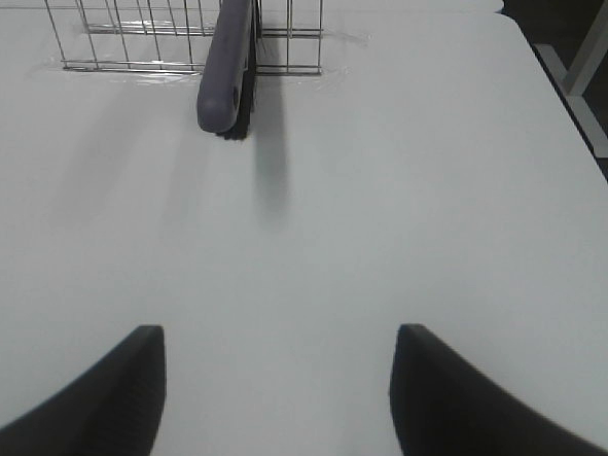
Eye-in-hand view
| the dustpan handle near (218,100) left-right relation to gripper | left |
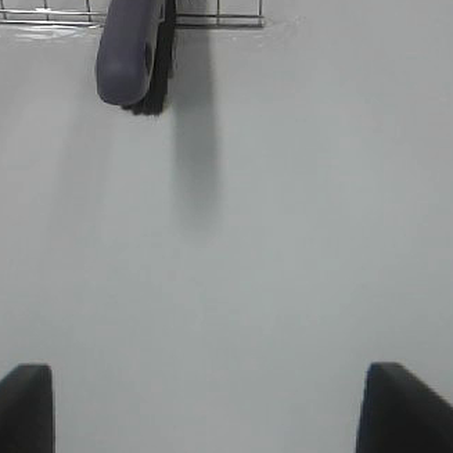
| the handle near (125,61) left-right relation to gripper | left |
